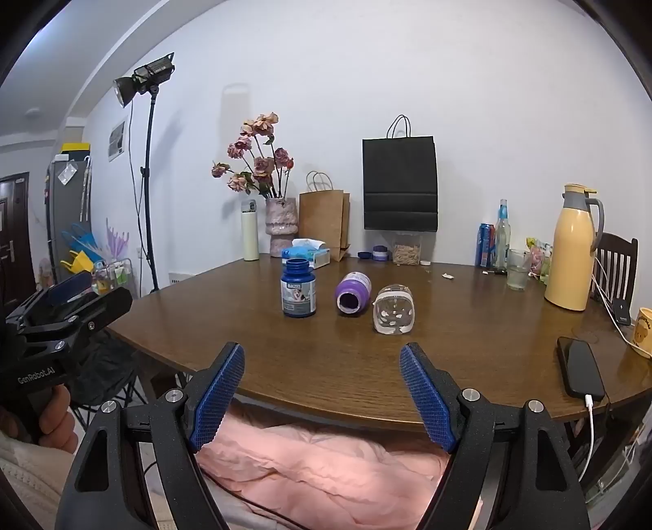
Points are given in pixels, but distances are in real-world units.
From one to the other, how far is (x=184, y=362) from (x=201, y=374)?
10.73 inches

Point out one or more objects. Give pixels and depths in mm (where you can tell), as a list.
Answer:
- brown wooden table (326, 363): 311 mm
- yellow jug (573, 253)
- purple jar (353, 294): 429 mm
- open blue jar (298, 292): 431 mm
- clear glass cup (394, 314)
- black phone (581, 367)

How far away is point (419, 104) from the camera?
0.75 m

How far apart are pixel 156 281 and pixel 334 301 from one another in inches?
37.02

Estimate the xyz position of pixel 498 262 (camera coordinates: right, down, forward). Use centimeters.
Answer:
(65.2, -5.5, 76.1)

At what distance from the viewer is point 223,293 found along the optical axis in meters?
0.58

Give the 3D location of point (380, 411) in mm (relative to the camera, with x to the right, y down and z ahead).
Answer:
(59, 136, 222)

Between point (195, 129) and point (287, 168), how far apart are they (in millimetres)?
826

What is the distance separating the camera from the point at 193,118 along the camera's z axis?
42.89 inches

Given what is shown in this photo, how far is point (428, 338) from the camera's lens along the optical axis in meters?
0.36

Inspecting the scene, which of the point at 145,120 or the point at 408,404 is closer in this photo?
the point at 408,404

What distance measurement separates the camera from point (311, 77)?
0.84m

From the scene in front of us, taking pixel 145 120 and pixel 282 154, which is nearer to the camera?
pixel 282 154

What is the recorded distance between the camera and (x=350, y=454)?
8.88 inches

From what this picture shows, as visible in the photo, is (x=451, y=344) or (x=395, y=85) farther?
(x=395, y=85)

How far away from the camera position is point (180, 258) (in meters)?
1.36

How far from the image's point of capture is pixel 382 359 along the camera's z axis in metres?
0.32

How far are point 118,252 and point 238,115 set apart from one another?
1612 mm
